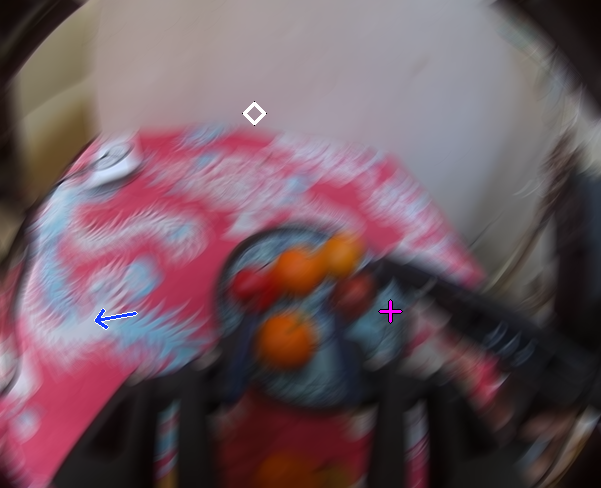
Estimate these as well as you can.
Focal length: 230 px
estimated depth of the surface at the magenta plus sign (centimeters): 17.2
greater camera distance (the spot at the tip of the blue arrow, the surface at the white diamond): surface at the white diamond
